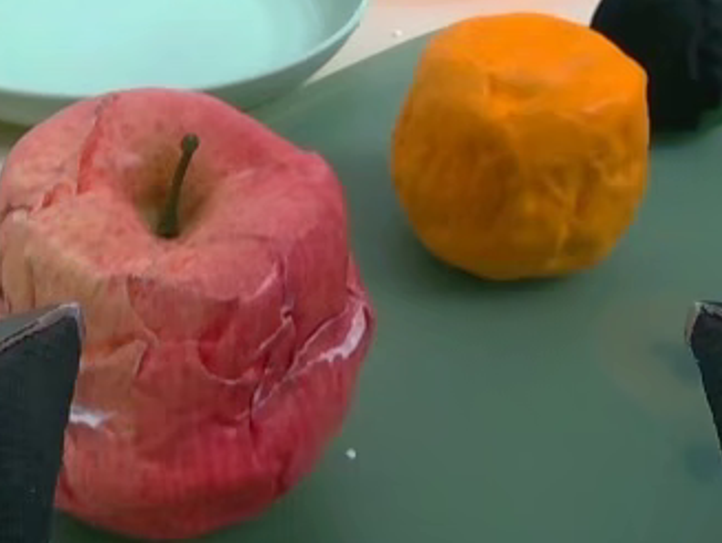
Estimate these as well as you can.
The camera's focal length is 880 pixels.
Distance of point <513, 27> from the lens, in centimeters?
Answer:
22.4 centimeters
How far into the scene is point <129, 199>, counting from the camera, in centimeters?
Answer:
14.3 centimeters
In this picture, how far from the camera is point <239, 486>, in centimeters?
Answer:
14.3 centimeters
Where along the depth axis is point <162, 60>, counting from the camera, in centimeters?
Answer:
30.6 centimeters
